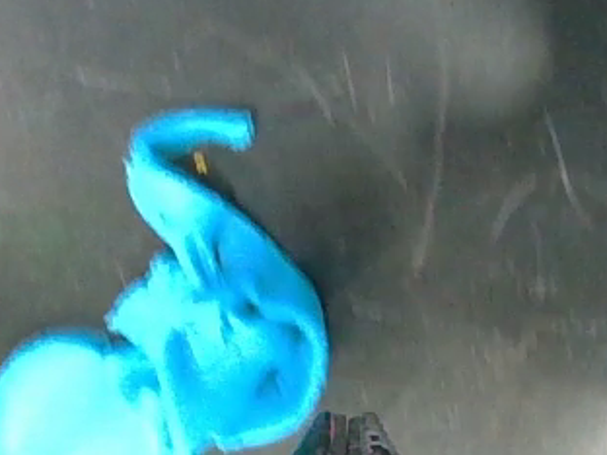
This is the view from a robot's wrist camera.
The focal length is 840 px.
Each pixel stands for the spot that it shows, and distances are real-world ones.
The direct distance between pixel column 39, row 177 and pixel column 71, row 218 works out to 0.012m.
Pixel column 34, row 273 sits 0.212m from the camera.
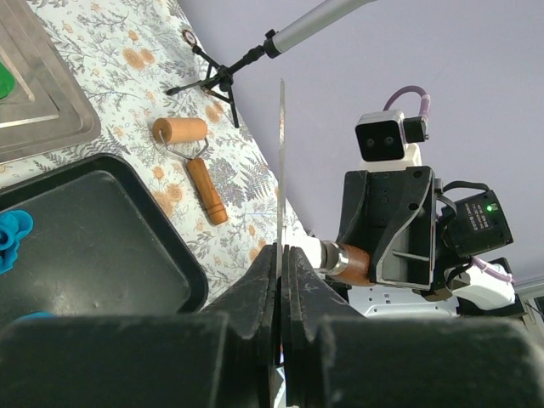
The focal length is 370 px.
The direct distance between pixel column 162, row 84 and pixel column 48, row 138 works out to 0.269m.
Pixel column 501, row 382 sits 0.029m from the camera.
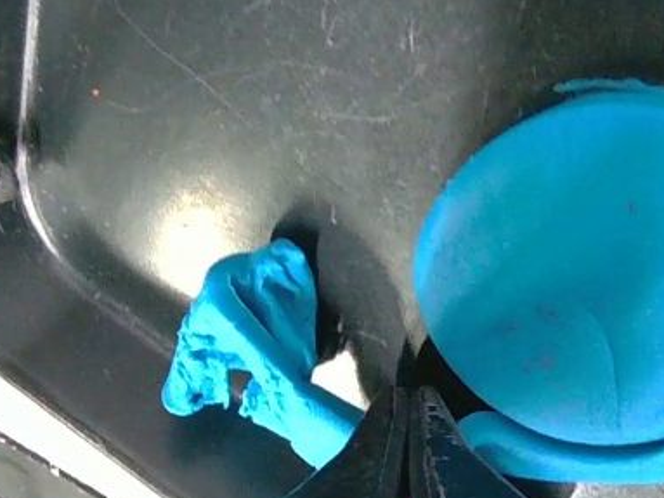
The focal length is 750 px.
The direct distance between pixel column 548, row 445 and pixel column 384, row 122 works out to 0.066m.
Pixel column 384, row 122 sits 0.128m from the camera.
